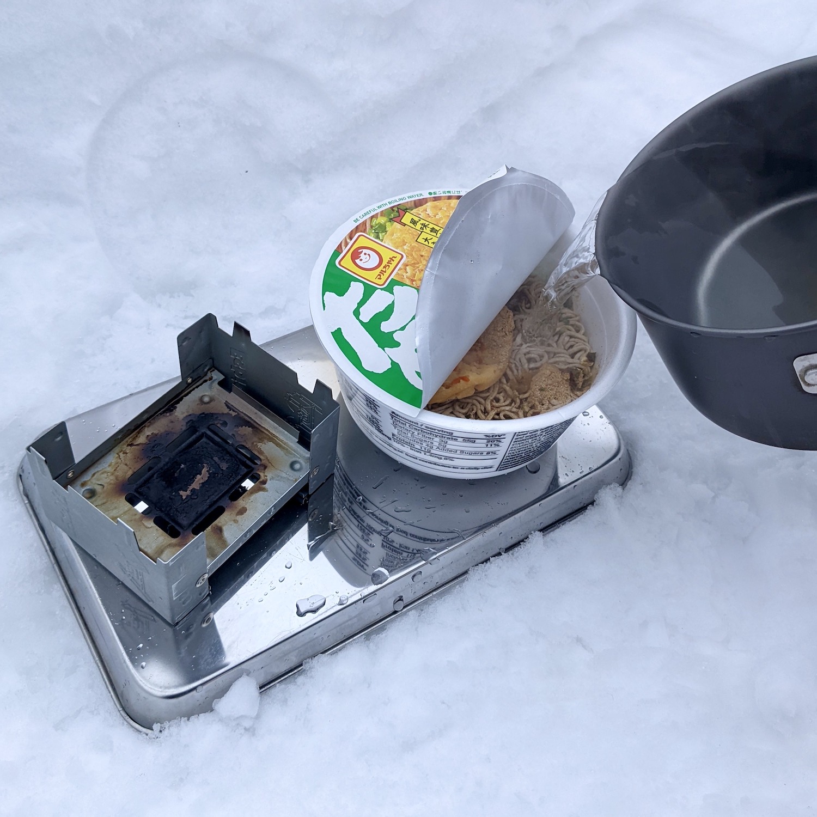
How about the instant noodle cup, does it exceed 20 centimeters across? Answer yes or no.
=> no
